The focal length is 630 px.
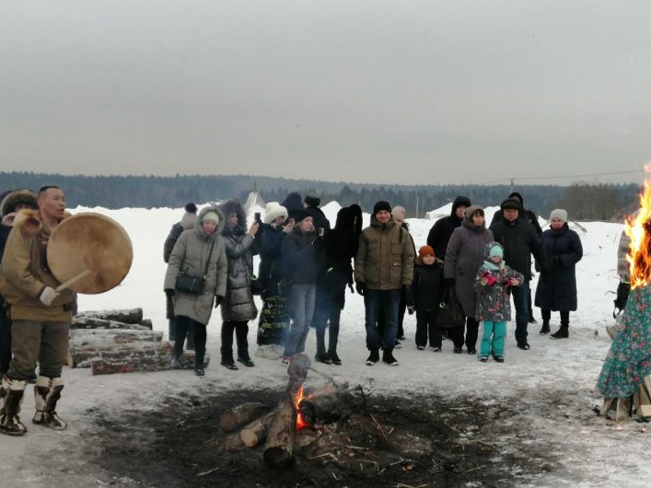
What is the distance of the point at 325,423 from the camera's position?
228 inches

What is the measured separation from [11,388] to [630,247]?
6.13m

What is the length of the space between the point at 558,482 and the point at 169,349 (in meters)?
5.28

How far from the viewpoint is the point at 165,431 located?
6.04 m

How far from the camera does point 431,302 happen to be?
10.1 metres

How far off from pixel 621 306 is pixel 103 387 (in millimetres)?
8319

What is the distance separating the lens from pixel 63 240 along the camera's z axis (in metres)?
5.60

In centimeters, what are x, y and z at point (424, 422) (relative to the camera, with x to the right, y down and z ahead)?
(102, 182, 645)

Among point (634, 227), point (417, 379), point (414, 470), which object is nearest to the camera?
point (414, 470)

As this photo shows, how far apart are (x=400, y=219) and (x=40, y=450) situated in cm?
686

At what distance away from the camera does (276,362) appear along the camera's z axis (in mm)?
9100

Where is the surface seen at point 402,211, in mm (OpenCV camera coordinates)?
(1358, -574, 11066)

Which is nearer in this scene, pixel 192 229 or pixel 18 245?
pixel 18 245

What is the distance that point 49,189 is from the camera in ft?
19.7

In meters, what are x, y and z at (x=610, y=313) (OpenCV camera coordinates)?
(5.67, 1.38, 12.53)

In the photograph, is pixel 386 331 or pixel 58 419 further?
pixel 386 331

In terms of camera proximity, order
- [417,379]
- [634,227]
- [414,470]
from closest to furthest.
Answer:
1. [414,470]
2. [634,227]
3. [417,379]

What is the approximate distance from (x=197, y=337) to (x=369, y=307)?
2504 millimetres

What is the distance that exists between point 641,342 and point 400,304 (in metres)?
4.48

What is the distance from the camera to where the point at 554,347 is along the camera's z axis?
32.8 ft

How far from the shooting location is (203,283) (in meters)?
8.17

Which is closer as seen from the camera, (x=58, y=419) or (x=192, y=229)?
(x=58, y=419)

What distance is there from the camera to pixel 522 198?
11.5 metres
